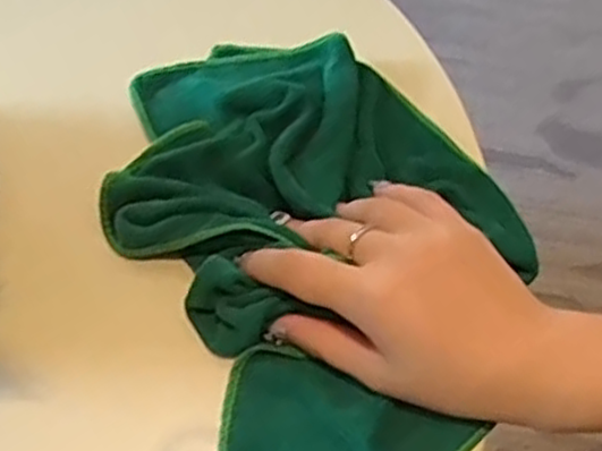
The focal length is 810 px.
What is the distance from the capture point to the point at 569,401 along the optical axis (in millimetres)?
317

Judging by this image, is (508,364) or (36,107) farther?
(36,107)

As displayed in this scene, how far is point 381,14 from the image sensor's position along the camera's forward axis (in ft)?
1.724

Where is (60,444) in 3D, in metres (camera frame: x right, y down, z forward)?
(-0.101, 0.093, 0.355)

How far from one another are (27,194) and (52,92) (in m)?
0.300

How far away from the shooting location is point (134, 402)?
36.4 centimetres

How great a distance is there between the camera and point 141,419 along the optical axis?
0.359m

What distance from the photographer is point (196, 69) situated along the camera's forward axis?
1.586 ft

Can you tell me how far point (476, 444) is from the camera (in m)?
0.343

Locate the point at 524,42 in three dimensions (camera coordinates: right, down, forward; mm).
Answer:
(324, -266, 1163)

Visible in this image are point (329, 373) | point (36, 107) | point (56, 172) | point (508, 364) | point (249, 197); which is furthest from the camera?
point (36, 107)

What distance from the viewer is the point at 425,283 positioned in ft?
1.088

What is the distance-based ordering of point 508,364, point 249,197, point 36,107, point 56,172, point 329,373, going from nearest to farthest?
point 508,364 < point 329,373 < point 249,197 < point 56,172 < point 36,107

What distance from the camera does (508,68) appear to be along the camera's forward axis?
1167 millimetres

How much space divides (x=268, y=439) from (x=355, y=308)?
70 millimetres

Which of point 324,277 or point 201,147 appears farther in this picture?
point 201,147

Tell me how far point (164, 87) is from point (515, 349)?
0.260 meters

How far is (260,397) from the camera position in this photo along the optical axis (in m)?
0.357

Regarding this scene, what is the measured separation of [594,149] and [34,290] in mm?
769

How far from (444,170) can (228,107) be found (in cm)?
12.4

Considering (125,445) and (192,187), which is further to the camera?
(192,187)

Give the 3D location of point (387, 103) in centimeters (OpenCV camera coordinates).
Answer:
(4.9, -6.8, 45.8)

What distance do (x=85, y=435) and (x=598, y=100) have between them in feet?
2.971
